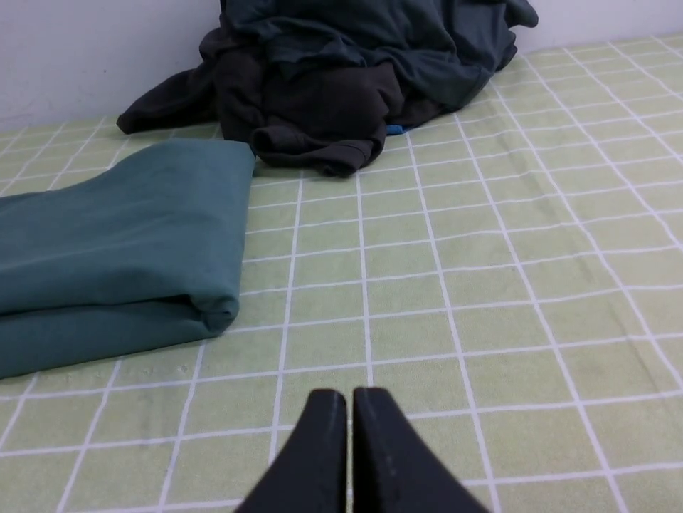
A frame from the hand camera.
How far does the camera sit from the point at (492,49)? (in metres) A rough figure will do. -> About 0.62 metres
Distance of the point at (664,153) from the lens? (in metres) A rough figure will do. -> About 0.51 metres
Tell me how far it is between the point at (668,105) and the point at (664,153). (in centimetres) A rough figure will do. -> About 9 centimetres
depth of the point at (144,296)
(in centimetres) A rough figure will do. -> About 36 centimetres
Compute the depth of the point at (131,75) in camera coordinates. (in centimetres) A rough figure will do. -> About 73 centimetres
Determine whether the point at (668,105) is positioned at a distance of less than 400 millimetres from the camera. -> No
